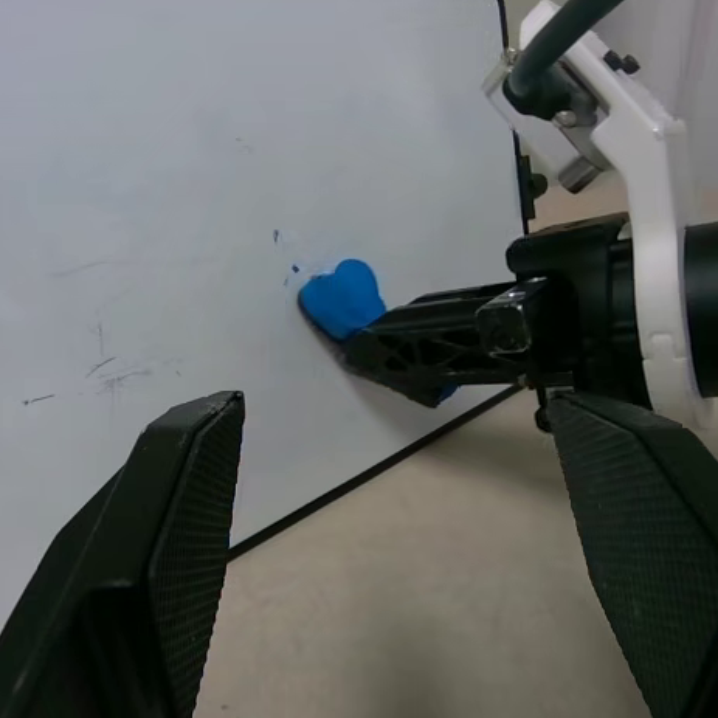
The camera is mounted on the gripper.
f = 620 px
Question: Measure the width of the blue eraser from the image. Measure in m. Answer in JSON.
Answer: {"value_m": 0.031}

Question: I want to know how far the blue eraser is from the camera. Measure in m. Answer in JSON.
Answer: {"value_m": 0.228}

